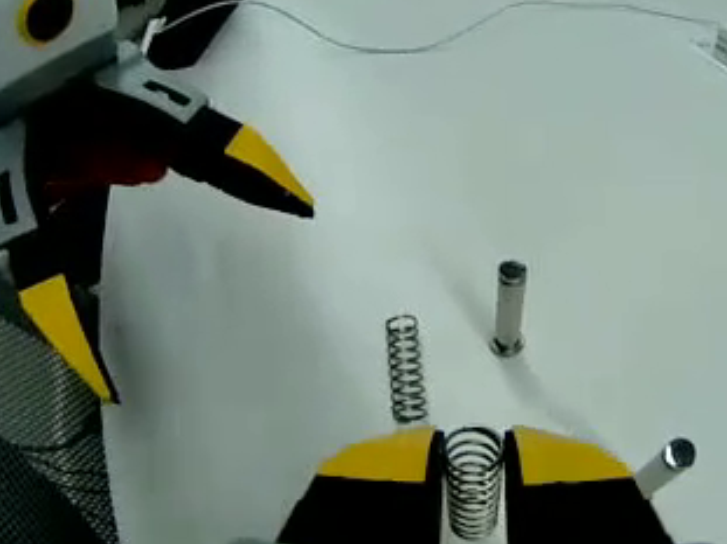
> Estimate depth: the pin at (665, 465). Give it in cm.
The depth is 13.1 cm.
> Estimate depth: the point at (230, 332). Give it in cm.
The depth is 26.3 cm.
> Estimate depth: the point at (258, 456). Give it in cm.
The depth is 21.7 cm.
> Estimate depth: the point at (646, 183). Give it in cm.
The depth is 28.1 cm.
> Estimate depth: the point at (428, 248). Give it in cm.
The depth is 27.7 cm.
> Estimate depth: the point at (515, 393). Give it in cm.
The depth is 21.5 cm.
